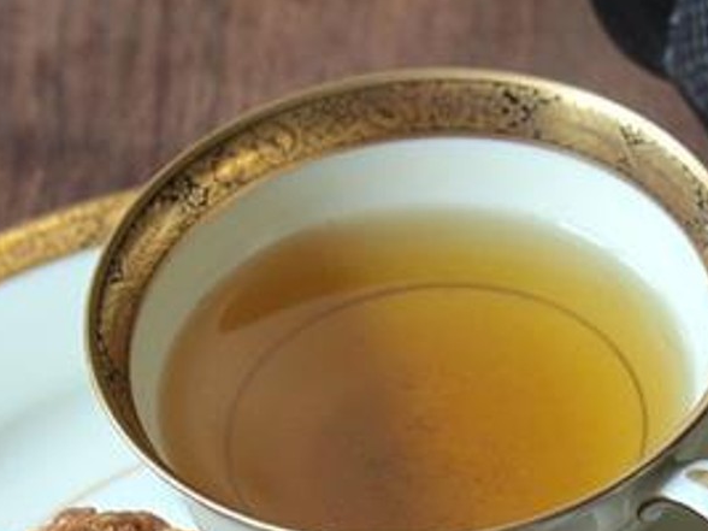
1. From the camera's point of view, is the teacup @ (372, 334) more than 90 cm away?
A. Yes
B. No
B
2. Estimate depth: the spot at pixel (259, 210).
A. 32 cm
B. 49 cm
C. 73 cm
B
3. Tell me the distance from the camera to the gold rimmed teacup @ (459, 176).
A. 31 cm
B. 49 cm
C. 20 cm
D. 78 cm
B
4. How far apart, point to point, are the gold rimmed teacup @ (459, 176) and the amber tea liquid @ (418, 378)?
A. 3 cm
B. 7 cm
A
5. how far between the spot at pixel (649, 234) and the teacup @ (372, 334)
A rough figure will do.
5 cm.
